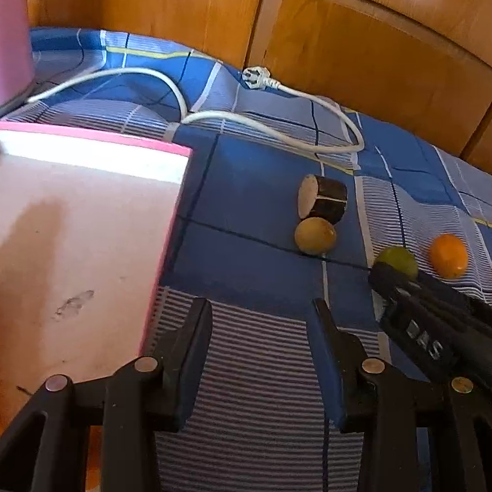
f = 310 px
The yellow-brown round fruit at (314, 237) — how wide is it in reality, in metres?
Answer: 0.03 m
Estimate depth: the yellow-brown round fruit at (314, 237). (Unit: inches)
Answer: 8 in
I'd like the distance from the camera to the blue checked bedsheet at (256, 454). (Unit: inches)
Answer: 4 in
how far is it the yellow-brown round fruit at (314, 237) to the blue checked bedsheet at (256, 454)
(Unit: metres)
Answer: 0.13 m
